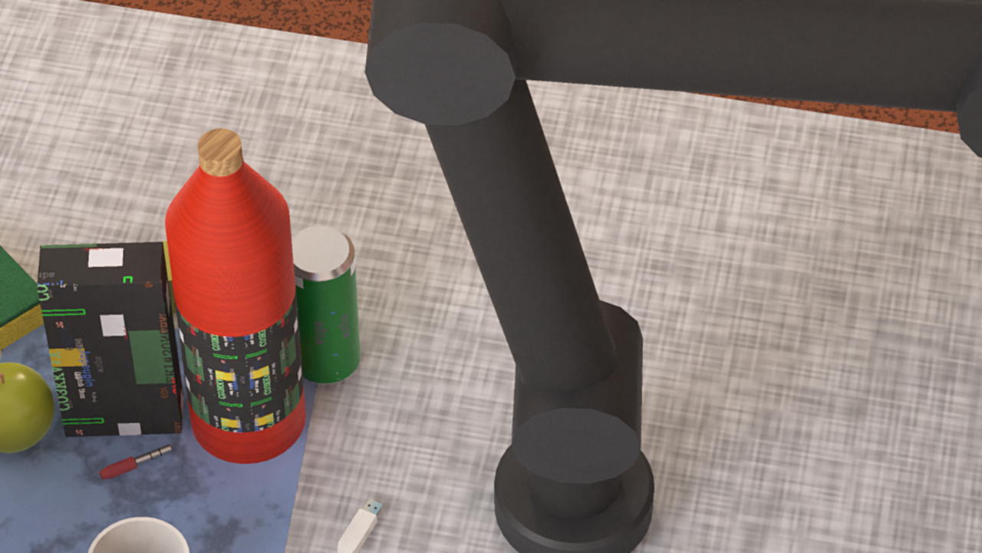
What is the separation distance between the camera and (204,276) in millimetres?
2020

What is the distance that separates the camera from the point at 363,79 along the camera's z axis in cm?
244.3

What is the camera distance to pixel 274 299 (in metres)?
2.057

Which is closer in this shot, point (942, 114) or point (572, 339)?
point (572, 339)

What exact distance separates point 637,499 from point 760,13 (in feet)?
1.623

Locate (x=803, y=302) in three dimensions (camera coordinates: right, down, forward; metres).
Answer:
(0.247, 0.020, 2.290)

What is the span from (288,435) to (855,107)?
1234 millimetres

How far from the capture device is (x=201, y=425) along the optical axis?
217.3 cm

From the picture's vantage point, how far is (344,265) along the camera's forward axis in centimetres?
213.9

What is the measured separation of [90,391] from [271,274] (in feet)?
0.690

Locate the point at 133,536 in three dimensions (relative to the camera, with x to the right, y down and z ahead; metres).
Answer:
(-0.254, 0.185, 2.059)

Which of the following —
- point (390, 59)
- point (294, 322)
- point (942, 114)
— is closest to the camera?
point (390, 59)

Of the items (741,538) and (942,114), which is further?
(942,114)

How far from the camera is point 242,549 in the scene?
2.139m

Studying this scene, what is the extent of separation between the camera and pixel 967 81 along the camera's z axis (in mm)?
1768

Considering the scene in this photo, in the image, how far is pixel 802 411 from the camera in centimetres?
222.1

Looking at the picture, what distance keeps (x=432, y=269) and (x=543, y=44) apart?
1.932 ft
